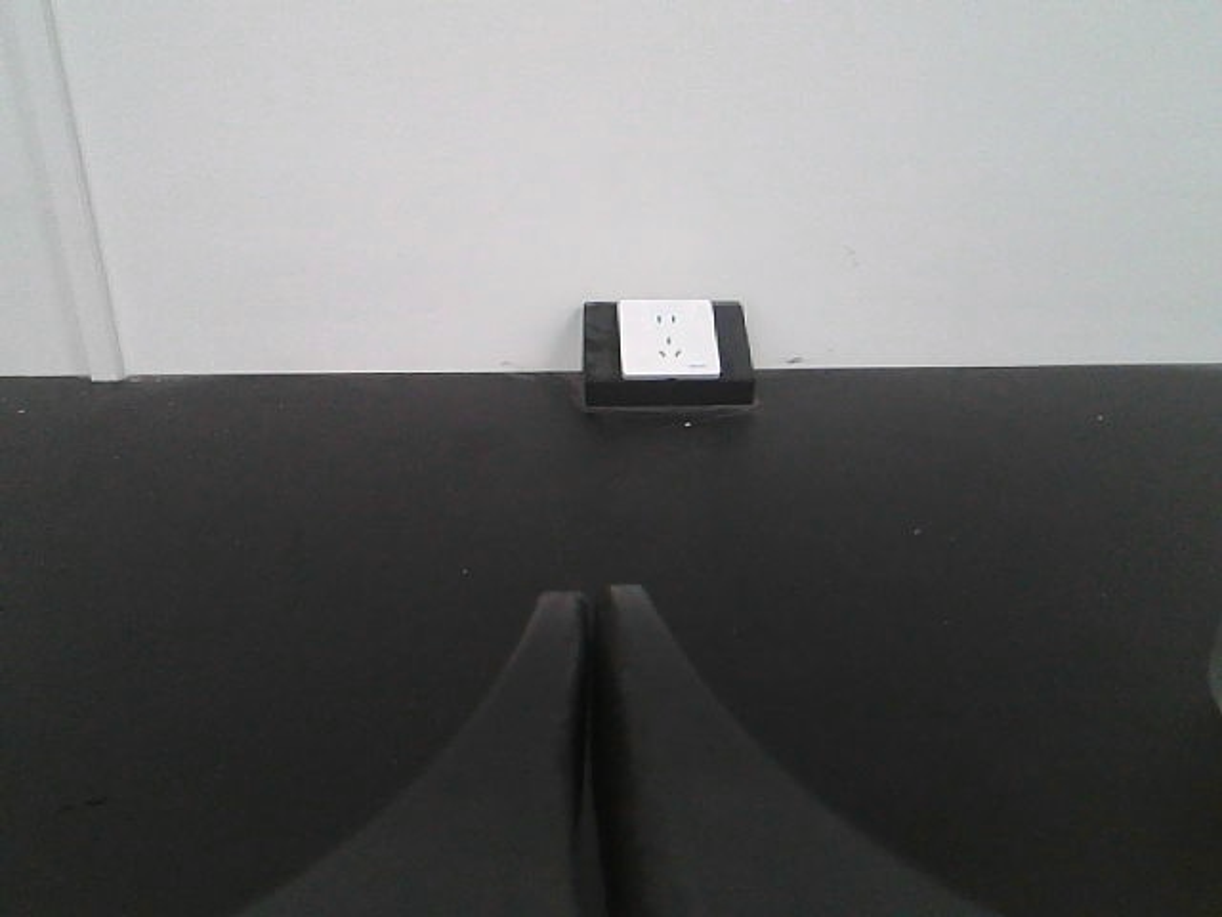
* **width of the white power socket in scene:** 84 mm.
